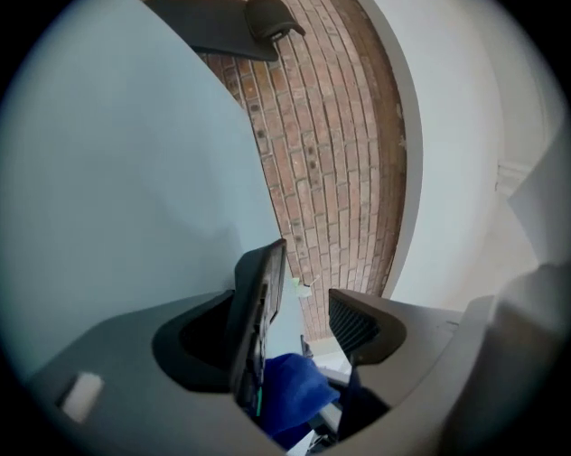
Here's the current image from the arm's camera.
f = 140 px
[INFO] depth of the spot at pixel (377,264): 80.7 centimeters.
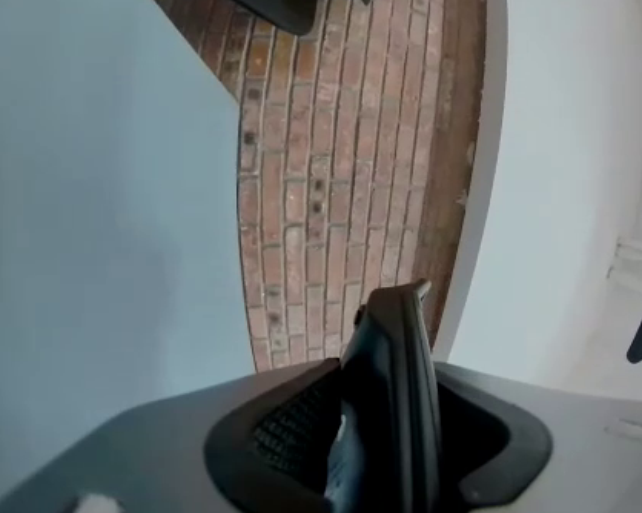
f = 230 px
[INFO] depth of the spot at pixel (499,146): 47.1 centimeters.
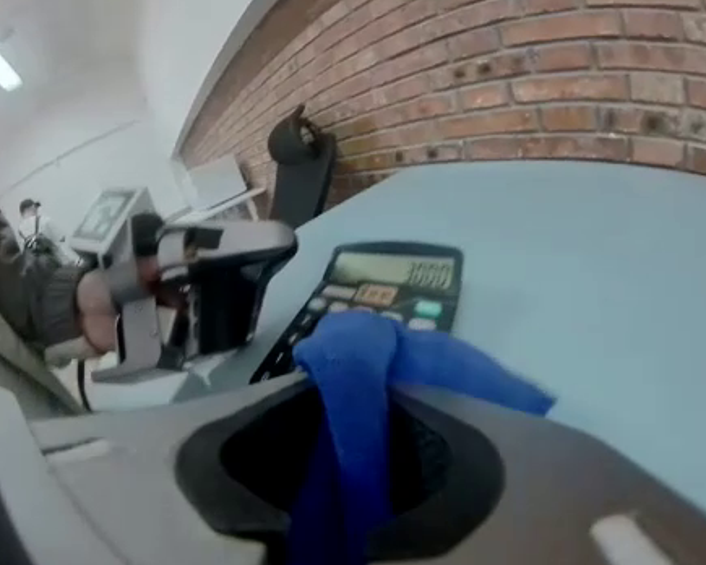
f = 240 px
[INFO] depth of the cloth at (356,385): 9.4 centimeters.
